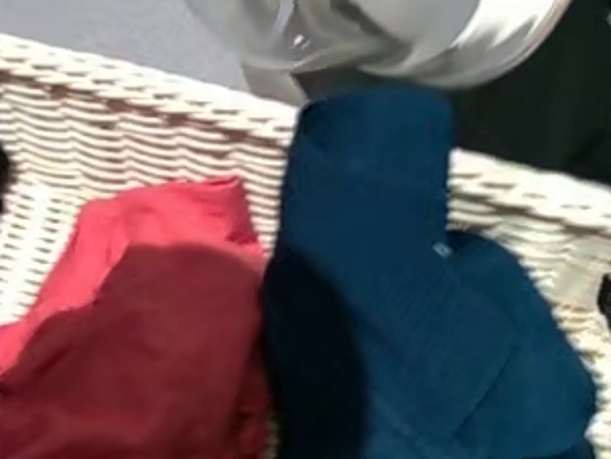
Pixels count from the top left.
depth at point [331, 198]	0.224 m
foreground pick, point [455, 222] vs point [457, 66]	Point [455, 222]
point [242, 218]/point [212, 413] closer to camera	Point [212, 413]
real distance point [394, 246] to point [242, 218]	0.062 m
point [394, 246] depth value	0.227 m
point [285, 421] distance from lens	0.234 m
